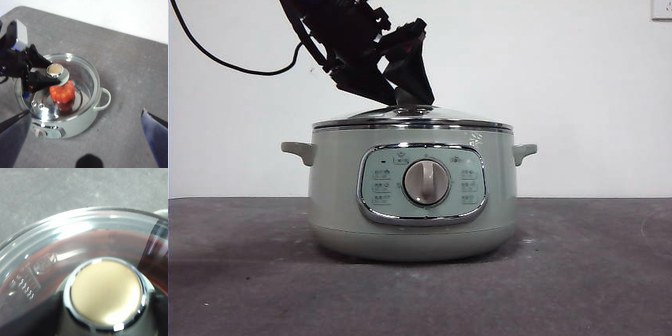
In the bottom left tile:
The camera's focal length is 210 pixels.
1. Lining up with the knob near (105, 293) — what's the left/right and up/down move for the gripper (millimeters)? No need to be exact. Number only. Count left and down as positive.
(1, -10)
